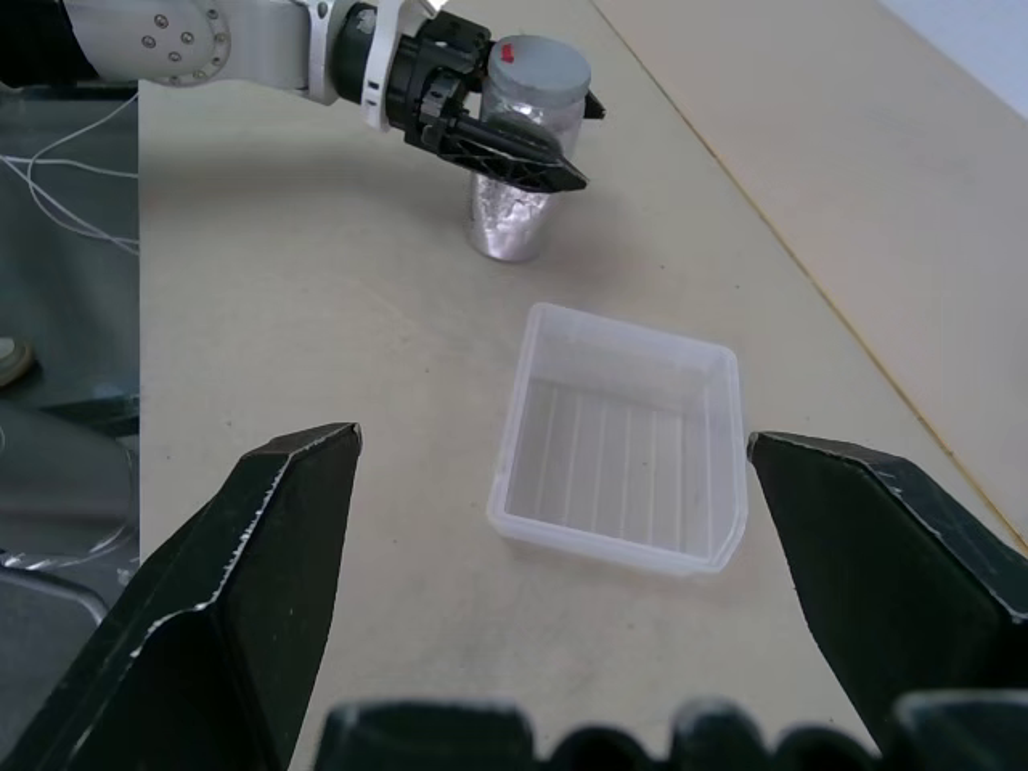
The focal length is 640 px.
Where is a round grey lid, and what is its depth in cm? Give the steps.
Position in the image: (537, 71)
Edges: (491, 59), (588, 83)
Size in pixels = sqrt((588 - 491)**2 + (83 - 59)**2) = 100 px
Real size ~ 4.7 cm
Distance from the camera = focal length * real size / size in pixels = 640 * 4.7 / 100 = 30.1 cm
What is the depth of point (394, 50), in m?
0.31
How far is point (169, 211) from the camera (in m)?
0.35
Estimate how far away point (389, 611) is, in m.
0.25
